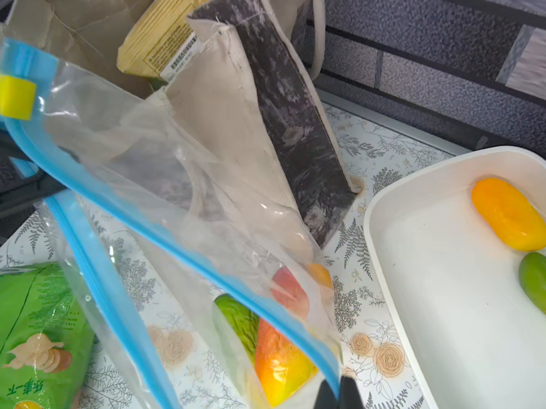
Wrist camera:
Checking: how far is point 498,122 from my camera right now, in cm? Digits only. 44.8
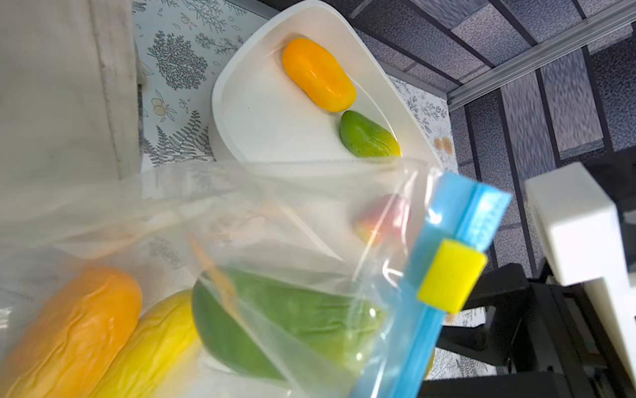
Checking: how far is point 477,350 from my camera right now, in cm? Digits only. 18.9
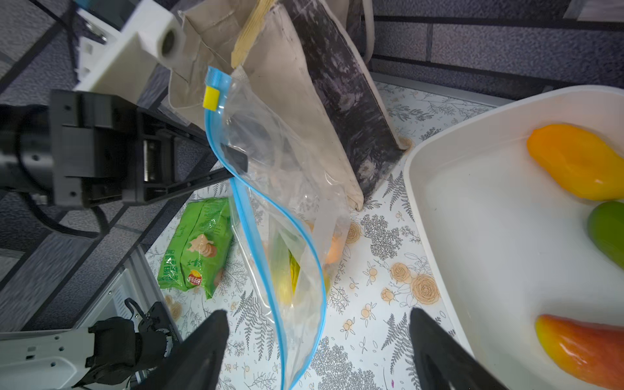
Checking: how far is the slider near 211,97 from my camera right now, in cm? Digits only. 16.7
